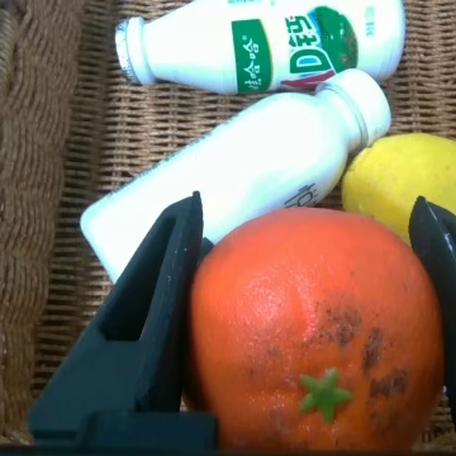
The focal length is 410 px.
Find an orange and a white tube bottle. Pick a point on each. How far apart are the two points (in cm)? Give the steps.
Orange: pixel (316, 373), depth ≈ 8.4 cm
White tube bottle: pixel (224, 46), depth ≈ 20.0 cm
Offset across the image ≈ 12.3 cm
Depth offset = 20.0 - 8.4 = 11.6 cm
Distance = √(offset across the image² + depth offset²) = √(12.3² + 11.6²) = 16.9 cm
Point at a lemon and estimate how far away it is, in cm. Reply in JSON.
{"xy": [413, 165], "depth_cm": 17.4}
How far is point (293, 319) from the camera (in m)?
0.086
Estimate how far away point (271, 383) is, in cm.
8.4
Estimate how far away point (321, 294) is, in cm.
8.8
